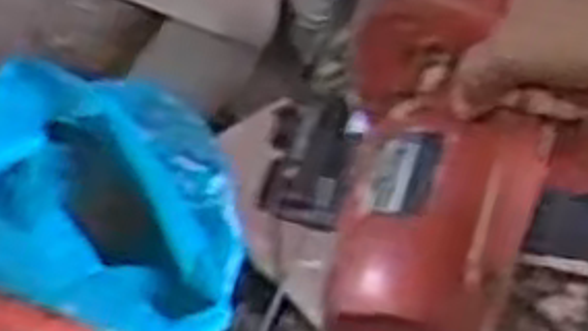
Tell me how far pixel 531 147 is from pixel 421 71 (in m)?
0.07

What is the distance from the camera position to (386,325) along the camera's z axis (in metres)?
0.62

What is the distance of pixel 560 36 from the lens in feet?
1.82

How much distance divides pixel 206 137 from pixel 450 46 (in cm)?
121.2

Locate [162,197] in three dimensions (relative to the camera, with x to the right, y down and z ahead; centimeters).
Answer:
(-17.2, 4.2, 172.2)

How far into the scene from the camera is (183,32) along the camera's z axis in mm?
2089

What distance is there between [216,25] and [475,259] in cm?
151.9

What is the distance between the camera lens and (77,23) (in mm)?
2115

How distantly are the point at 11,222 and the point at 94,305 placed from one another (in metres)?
0.17

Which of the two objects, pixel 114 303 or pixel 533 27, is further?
pixel 114 303

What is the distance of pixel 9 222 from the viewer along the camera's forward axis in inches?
69.05

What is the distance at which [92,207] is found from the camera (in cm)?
184.4

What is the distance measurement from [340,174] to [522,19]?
0.864 feet

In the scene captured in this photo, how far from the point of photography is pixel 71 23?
211.1cm

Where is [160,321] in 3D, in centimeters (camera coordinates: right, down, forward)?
(-16.9, 19.8, 167.5)

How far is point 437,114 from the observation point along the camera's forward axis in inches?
26.10

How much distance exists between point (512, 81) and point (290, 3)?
1442 millimetres

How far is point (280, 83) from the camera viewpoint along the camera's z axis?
1.89 meters

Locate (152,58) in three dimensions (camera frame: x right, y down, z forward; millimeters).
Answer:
(-228, -171, 2118)
